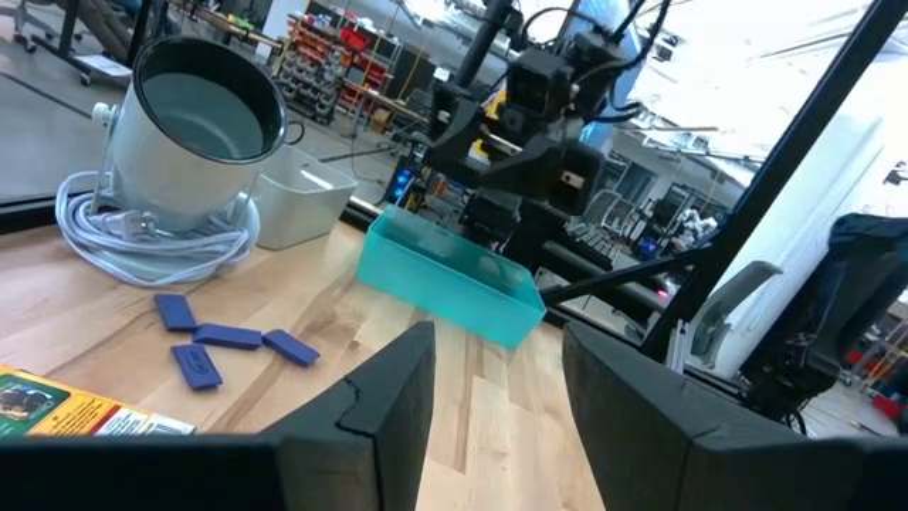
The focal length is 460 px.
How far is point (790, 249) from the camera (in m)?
3.138
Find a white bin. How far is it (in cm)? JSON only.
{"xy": [288, 193], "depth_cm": 51.7}
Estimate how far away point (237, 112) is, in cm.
41.8
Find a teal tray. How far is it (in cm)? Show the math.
Position in the image: (423, 264)
Edge pixels: (366, 238), (541, 318)
Span in the image = sqrt((541 - 366)^2 + (318 - 238)^2) = 192 px
Actual span: about 23.6 cm
Depth = focal length * actual span / span in the image = 460 * 23.6 / 192 = 56.5 cm
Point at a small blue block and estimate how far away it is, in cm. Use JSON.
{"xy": [278, 339], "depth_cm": 35.6}
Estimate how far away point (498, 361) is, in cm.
52.2
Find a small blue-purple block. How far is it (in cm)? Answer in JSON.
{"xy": [213, 334], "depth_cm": 32.6}
